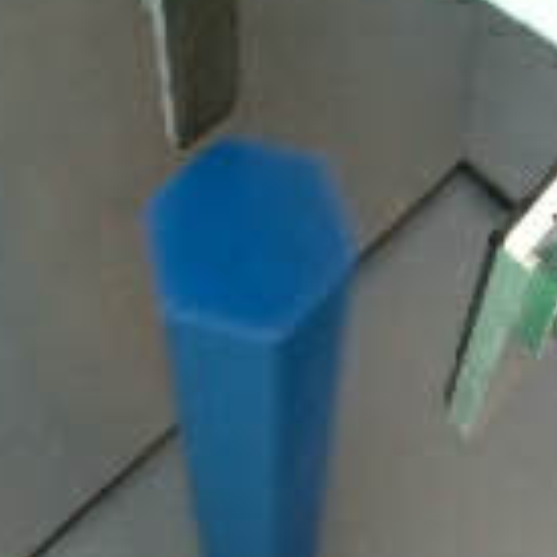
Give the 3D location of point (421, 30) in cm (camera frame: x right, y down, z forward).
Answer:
(7.8, -10.0, 35.4)

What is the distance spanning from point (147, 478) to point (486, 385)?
0.195 metres

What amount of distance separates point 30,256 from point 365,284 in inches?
6.66

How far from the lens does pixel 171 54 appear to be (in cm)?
14.0

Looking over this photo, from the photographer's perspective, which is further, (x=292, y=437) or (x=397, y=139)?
(x=397, y=139)

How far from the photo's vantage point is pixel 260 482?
0.171 metres

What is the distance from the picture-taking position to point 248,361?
0.457 ft

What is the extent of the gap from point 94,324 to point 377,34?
18.3 centimetres

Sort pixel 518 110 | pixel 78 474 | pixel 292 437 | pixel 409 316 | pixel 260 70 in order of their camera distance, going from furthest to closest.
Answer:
pixel 518 110
pixel 409 316
pixel 260 70
pixel 78 474
pixel 292 437

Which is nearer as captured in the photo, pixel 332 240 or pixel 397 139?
pixel 332 240

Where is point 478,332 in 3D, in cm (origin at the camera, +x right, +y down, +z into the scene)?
(3.8, 0.8, 11.9)

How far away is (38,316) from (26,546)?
71 millimetres

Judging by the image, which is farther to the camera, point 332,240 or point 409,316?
point 409,316

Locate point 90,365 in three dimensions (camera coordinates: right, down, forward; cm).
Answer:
(-7.9, 2.8, 26.7)

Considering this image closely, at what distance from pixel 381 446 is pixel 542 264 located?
19.7 centimetres

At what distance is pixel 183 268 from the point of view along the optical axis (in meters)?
0.143

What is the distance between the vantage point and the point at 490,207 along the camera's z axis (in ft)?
1.213

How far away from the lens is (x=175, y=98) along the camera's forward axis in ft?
0.486

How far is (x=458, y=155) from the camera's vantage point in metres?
0.377

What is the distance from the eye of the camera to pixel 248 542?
19.6 centimetres

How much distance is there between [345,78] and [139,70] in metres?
0.106

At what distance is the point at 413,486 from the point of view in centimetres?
28.1

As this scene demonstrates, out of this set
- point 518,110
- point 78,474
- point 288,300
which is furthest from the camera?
point 518,110
